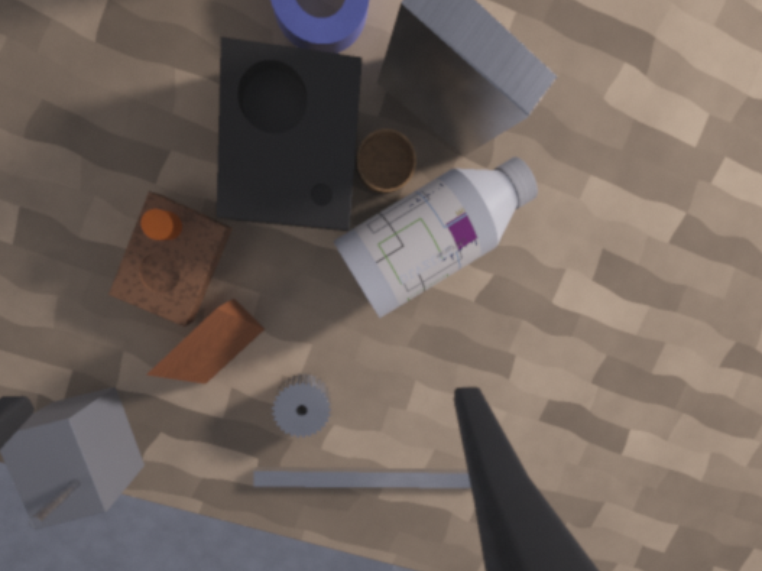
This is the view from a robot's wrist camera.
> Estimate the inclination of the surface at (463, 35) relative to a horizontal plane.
0 deg
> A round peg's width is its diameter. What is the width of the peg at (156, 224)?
1.8 cm
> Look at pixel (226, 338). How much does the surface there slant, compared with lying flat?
59 deg
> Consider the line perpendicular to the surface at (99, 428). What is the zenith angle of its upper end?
90 deg
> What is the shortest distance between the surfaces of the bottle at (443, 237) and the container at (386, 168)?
0.7 cm
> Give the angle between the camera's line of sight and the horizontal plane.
82 deg
